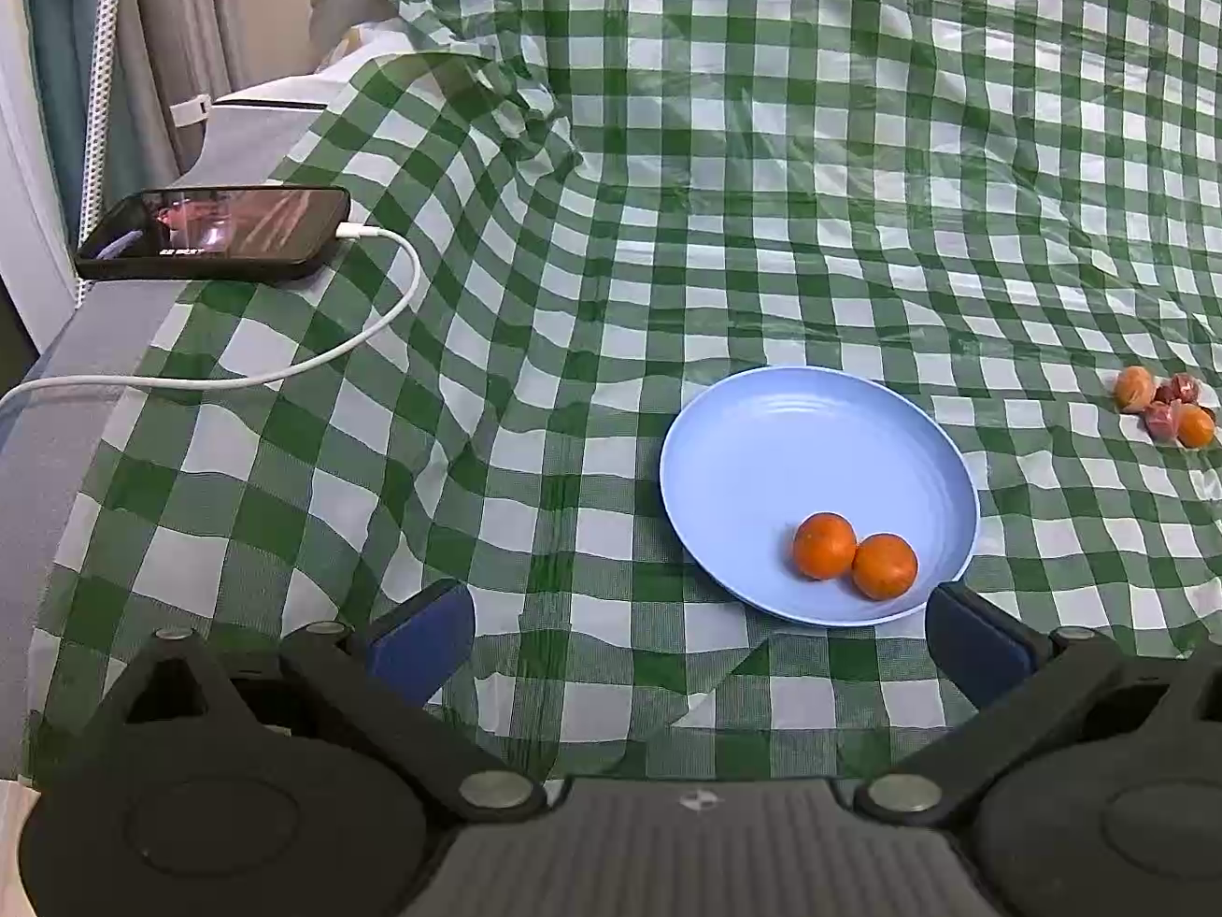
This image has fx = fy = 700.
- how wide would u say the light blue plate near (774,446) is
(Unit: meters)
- 0.199 meters
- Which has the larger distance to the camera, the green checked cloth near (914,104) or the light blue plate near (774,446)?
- The green checked cloth
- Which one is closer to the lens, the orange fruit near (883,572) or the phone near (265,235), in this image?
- The phone
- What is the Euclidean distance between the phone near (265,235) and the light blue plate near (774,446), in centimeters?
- 33.5 centimeters
